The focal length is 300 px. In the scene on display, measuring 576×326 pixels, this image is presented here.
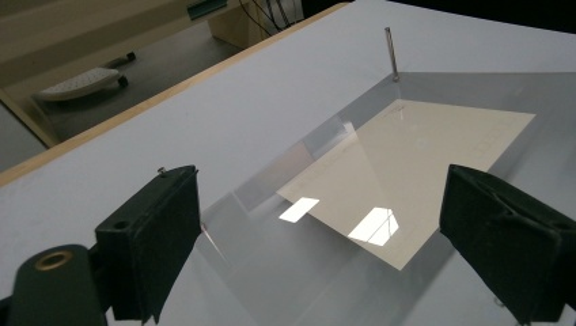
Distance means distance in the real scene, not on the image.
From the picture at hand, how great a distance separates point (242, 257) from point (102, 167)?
0.709 ft

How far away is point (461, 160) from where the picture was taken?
285 mm

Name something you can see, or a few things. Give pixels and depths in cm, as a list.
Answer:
- plate (292, 272): 23.2 cm

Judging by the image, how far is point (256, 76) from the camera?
1.444ft

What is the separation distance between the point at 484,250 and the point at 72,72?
4.863 feet

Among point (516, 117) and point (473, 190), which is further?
point (516, 117)

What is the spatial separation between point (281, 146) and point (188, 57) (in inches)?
69.29

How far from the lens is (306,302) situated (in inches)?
8.49

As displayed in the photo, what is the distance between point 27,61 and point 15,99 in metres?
0.152

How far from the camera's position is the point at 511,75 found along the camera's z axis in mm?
368

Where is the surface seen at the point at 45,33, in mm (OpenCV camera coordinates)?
(-880, -472, 1061)

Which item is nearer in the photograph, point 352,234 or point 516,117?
point 352,234

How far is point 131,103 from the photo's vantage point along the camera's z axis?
1.552 m

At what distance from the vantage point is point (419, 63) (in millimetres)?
414

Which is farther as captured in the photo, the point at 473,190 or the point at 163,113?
the point at 163,113

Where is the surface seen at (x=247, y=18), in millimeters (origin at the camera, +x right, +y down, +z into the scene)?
(-227, -813, 1646)

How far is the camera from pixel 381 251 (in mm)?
234

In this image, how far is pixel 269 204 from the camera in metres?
0.279
